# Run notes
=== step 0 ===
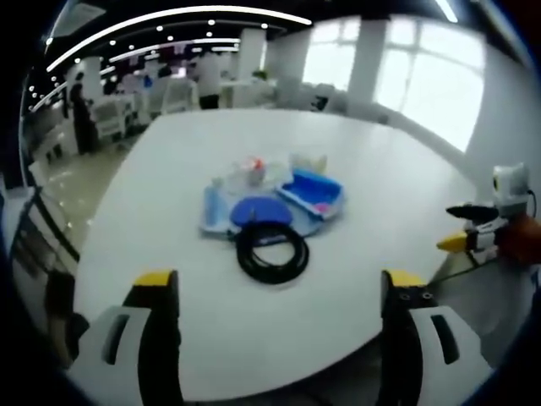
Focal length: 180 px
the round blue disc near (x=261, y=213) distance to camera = 31.5 cm
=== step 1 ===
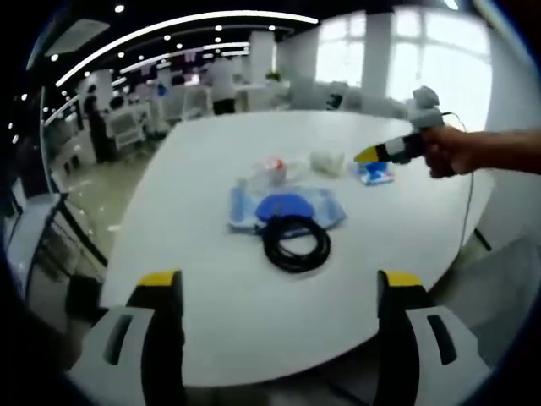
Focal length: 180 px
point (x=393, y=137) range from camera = 84.9 cm
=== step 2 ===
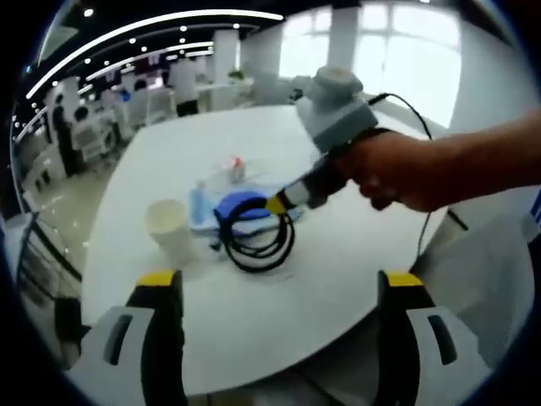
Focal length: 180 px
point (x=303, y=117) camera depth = 15.9 cm
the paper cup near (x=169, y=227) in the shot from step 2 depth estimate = 19.7 cm
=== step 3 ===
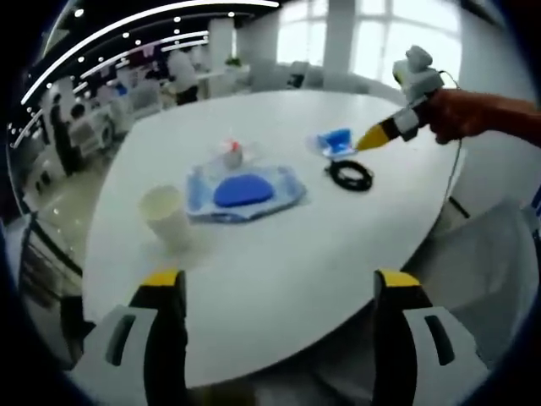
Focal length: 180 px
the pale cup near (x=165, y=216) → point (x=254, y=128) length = 46.0 cm
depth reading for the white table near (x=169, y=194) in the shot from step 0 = 33.5 cm
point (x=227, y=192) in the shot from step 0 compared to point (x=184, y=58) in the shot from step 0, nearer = point (x=227, y=192) in the shot from step 0
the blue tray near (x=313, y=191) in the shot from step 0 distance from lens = 35.8 cm
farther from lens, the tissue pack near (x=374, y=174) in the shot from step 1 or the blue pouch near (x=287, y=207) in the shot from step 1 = the tissue pack
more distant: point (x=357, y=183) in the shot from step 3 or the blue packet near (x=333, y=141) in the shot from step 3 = the blue packet near (x=333, y=141) in the shot from step 3
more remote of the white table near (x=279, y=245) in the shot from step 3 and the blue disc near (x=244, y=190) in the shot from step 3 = the blue disc
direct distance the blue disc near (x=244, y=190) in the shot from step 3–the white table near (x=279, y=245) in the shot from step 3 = 12.2 cm
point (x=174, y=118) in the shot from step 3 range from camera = 67.7 cm
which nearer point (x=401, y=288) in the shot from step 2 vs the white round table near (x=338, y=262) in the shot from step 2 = point (x=401, y=288) in the shot from step 2
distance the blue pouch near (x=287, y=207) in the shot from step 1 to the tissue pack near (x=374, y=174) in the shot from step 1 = 29.8 cm
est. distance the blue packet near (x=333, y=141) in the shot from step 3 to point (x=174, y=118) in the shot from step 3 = 70.3 cm
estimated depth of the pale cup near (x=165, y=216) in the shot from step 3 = 18.2 cm
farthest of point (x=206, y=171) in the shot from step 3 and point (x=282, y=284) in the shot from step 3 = point (x=206, y=171) in the shot from step 3
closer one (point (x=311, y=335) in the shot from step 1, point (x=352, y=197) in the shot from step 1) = point (x=311, y=335) in the shot from step 1
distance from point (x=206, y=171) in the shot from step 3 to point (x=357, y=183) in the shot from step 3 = 32.2 cm
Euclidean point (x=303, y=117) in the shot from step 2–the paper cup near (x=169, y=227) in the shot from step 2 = 20.3 cm
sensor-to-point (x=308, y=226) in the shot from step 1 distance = 30.5 cm
